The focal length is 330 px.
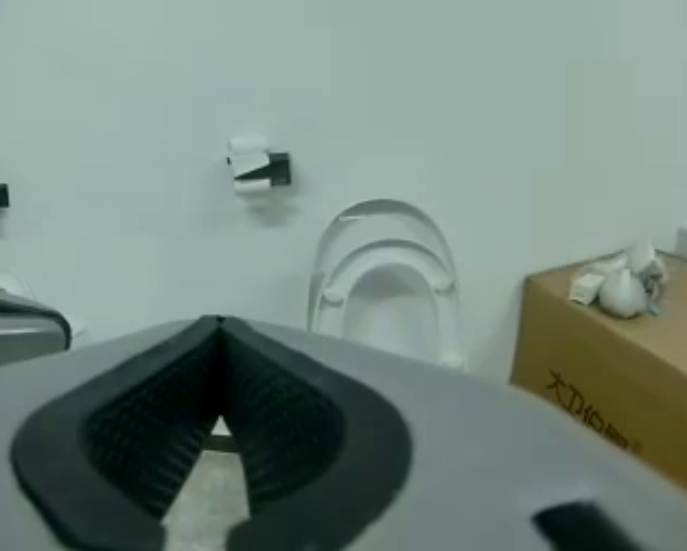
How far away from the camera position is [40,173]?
81.1cm

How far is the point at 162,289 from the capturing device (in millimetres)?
1015

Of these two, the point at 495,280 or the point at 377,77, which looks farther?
the point at 495,280

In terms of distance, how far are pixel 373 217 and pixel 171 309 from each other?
72.1 cm

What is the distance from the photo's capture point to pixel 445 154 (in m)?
0.980

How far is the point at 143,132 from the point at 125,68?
0.757 ft

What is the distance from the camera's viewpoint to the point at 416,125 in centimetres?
93.9

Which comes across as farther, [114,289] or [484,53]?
[114,289]

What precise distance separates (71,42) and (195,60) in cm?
50.7

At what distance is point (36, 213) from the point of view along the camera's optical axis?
2.824ft

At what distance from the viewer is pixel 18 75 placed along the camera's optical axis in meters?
0.655

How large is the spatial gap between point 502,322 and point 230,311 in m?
0.897

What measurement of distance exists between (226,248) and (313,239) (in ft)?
0.887

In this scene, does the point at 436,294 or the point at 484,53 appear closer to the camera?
the point at 436,294

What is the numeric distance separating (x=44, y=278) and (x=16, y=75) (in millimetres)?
830

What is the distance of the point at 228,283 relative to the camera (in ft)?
3.381

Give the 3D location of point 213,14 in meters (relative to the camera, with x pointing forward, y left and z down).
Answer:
(0.724, 0.346, -0.771)

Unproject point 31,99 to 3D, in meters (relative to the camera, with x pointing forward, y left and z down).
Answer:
(0.702, 1.089, -0.561)

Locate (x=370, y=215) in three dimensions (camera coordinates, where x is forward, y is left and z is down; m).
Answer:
(0.824, -0.068, -0.141)

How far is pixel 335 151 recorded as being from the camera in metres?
0.930

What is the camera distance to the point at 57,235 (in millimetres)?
901
